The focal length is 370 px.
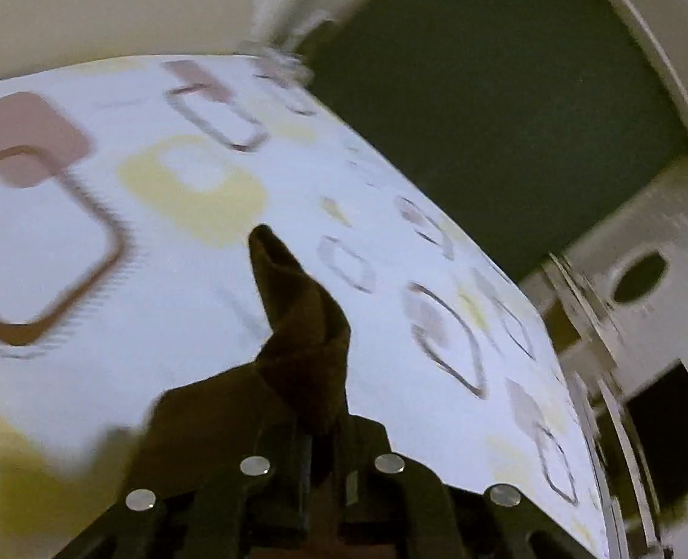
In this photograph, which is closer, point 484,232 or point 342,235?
point 342,235

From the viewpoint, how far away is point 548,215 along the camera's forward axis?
106.26 inches

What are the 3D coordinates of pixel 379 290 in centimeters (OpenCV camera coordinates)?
(6.4, 1.9, 66.6)

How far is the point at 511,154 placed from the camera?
2.487m

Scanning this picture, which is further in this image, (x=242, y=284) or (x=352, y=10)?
(x=352, y=10)

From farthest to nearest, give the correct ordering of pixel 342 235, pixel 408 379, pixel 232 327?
pixel 342 235
pixel 408 379
pixel 232 327

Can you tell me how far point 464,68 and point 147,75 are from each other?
7.648 ft

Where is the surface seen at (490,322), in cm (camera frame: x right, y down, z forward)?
(42.6, 12.1, 101.5)

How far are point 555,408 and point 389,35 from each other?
2.468 m

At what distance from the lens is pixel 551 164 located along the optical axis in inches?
97.39

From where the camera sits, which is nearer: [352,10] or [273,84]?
[273,84]

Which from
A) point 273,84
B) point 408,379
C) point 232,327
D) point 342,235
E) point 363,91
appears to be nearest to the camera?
point 232,327

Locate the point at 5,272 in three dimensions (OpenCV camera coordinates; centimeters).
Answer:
(-29.2, -1.1, 22.0)

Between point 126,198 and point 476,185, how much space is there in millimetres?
2680

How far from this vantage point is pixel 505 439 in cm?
63.9

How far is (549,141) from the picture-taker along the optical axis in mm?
2382

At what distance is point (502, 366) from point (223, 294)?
28.93 inches

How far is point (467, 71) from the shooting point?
2.239 m

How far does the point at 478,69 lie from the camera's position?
87.28 inches

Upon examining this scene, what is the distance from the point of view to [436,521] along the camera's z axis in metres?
0.057

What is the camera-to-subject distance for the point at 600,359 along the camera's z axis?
200.4 cm

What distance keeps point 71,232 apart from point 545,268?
3207 mm

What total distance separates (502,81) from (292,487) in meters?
2.859
